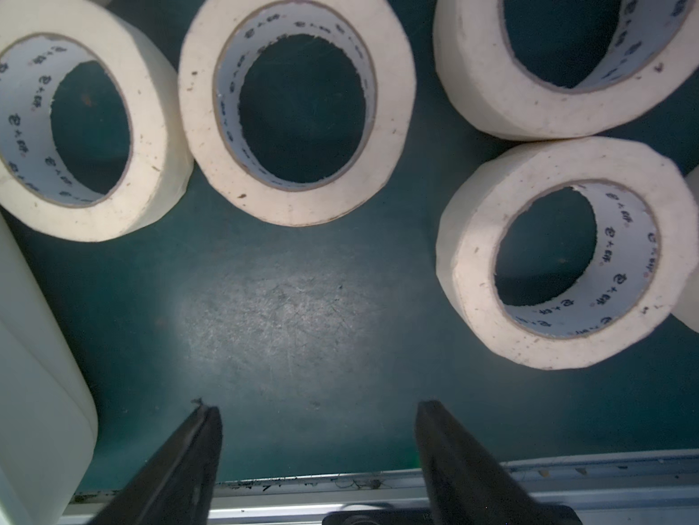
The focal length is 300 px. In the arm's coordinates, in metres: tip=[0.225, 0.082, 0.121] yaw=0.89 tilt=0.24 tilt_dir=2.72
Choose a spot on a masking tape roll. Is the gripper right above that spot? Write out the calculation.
Masking tape roll: pixel (20, 47)
Going straight down, the gripper lands at: (322, 300)
Offset right in the picture ~ -0.156 m
Offset up in the picture ~ 0.136 m
Picture right, in the arm's axes = (cos(yaw), sin(yaw)) = (cos(0.89), sin(0.89)) = (0.629, 0.777)
Picture up, in the arm's axes = (-sin(yaw), cos(yaw)) = (-0.777, 0.629)
Move = offset right * picture right + offset up * picture up = -0.156 * (0.629, 0.777) + 0.136 * (-0.777, 0.629) = (-0.204, -0.036) m
Target = tip + move = (0.225, 0.082) + (-0.204, -0.036) = (0.021, 0.046) m
Distance to move = sqrt((-0.204)**2 + (-0.036)**2) = 0.207 m
Lined up (within 0.02 m)? 0.207 >= 0.02, so no
